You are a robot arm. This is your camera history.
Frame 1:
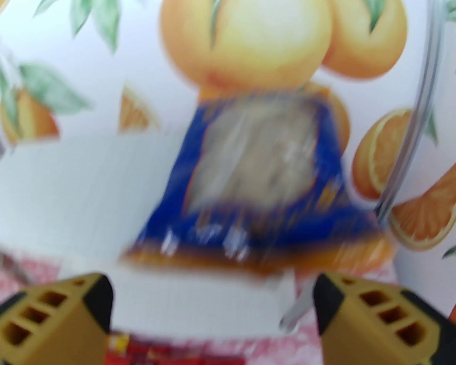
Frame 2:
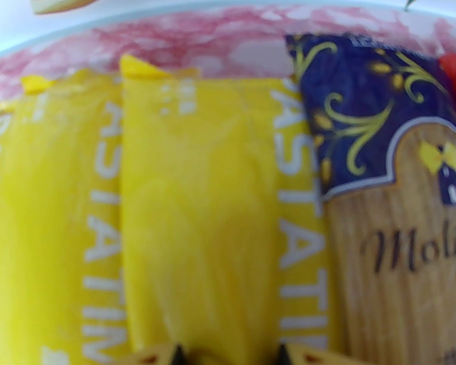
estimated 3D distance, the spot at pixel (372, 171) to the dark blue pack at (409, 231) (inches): 0.9
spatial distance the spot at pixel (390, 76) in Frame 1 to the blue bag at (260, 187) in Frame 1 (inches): 17.5
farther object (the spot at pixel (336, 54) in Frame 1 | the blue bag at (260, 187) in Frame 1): spot at pixel (336, 54) in Frame 1
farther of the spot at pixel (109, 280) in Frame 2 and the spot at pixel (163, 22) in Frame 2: spot at pixel (163, 22) in Frame 2
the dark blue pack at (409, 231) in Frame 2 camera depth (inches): 3.5
